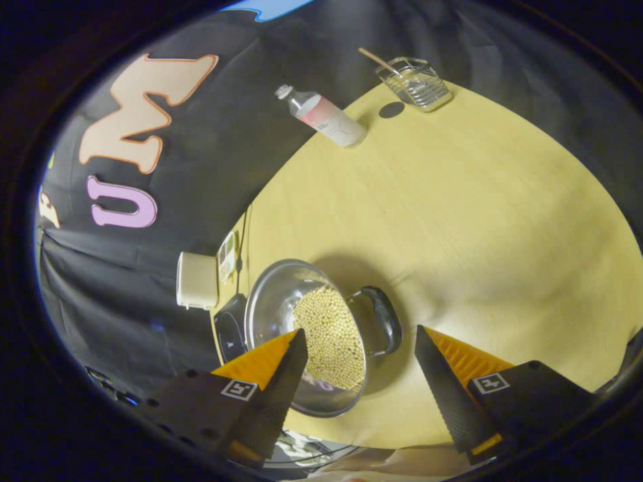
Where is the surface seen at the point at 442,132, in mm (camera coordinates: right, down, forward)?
(172, -190, 246)

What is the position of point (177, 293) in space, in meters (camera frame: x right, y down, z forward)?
(-0.573, 0.219, 0.672)

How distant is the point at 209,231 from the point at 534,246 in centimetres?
86.2

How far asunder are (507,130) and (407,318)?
325mm

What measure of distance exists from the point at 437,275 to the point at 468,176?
0.148 m

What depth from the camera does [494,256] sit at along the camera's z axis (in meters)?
0.173

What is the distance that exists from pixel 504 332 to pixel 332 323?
0.242 metres

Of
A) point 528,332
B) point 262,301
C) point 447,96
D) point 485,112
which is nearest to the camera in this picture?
point 528,332

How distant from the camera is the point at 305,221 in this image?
16.93 inches

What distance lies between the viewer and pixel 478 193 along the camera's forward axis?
0.198 m

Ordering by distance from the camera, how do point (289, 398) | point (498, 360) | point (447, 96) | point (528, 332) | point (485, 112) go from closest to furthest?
point (498, 360) → point (289, 398) → point (528, 332) → point (485, 112) → point (447, 96)

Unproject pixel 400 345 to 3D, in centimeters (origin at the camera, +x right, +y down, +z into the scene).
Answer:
(9.5, 15.0, 22.8)

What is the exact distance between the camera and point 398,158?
0.296 metres

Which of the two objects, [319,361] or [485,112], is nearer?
[485,112]

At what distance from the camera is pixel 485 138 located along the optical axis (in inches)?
7.61

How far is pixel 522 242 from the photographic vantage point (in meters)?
0.151

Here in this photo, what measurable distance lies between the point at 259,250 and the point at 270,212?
0.375 ft

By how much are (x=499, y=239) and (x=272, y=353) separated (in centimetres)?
24.3

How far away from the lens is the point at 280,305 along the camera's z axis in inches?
14.94

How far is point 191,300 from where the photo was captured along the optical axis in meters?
0.659

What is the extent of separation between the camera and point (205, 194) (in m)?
0.568

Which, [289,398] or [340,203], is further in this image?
[340,203]

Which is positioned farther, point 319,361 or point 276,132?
point 276,132
